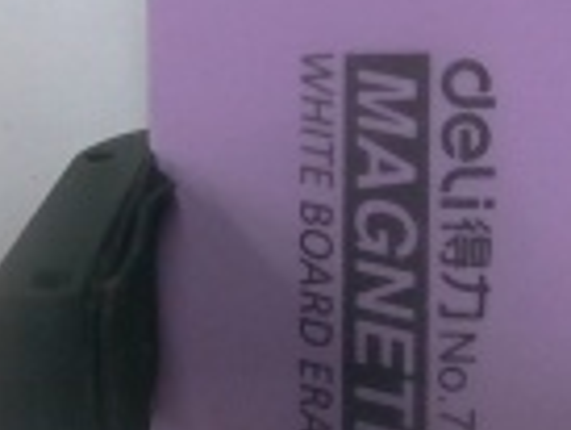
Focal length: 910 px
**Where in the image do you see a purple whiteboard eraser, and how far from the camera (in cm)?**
(393, 160), 8.7 centimetres

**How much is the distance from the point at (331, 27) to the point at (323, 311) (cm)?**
2.8

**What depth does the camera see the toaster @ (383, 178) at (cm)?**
not in this picture

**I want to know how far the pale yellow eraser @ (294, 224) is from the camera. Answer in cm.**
not in the image

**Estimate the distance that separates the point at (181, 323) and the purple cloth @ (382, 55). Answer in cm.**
purple cloth not visible

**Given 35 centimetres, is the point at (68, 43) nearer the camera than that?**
yes

